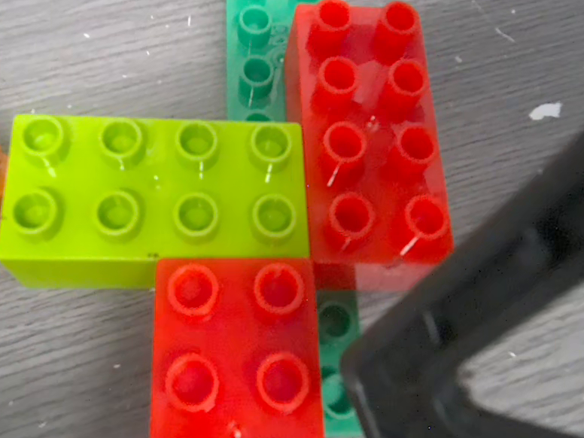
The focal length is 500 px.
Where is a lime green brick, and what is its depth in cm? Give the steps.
Pixel: (124, 193)
Edge pixels: (3, 199), (305, 209)
Size in pixels = sqrt((305 - 3)**2 + (209 - 199)**2) = 302 px
Physical size ~ 6.0 cm
Distance = focal length * physical size / size in pixels = 500 * 6.0 / 302 = 9.9 cm
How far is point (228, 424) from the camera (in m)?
0.087
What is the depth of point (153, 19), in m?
0.164
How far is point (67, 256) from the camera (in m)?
0.100
